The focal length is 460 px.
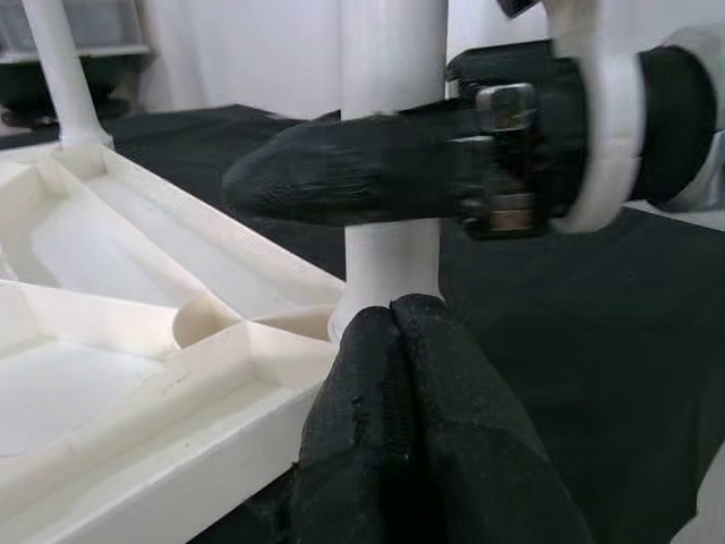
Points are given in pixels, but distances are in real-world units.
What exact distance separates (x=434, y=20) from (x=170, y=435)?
0.185 meters

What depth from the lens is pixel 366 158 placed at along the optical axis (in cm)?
12.5

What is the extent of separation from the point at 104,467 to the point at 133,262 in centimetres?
19.1

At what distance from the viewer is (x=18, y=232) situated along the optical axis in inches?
14.71

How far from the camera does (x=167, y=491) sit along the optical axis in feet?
0.488

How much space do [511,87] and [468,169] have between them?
0.025 metres

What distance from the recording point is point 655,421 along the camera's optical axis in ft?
0.737

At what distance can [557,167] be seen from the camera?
13.1 cm

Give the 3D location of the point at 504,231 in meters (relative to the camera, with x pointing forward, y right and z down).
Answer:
(0.139, 0.042, -0.012)

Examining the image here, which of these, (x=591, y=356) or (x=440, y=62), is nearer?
(x=440, y=62)

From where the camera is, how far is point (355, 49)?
0.148 meters

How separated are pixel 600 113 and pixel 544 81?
0.018 meters

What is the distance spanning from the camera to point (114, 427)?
0.601 feet

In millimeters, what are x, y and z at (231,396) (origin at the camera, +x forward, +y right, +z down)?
(208, -61, 56)

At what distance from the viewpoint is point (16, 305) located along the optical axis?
0.250m

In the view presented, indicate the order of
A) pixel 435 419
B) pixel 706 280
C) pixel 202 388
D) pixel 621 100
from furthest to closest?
pixel 706 280 > pixel 202 388 > pixel 621 100 > pixel 435 419

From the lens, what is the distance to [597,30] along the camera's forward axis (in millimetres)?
125

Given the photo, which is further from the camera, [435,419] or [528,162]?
[528,162]

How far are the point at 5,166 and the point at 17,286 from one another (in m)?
0.272

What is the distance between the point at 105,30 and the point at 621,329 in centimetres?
105.2

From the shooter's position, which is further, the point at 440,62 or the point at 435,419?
the point at 440,62

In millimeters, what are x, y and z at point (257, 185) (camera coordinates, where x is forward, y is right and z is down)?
(130, -30, -25)

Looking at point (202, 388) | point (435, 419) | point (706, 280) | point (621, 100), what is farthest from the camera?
point (706, 280)
